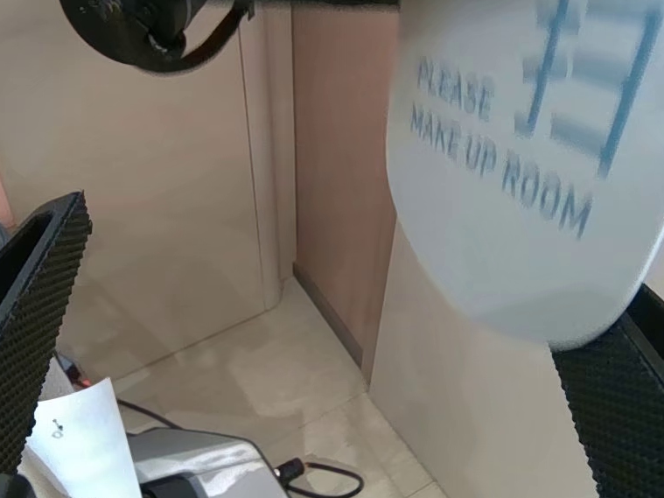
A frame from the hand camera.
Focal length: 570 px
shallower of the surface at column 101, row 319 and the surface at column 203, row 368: surface at column 101, row 319
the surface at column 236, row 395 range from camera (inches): 41.7
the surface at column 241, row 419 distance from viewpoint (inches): 40.6
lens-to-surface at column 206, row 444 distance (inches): 34.4
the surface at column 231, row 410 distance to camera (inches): 41.1
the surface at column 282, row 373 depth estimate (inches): 42.2
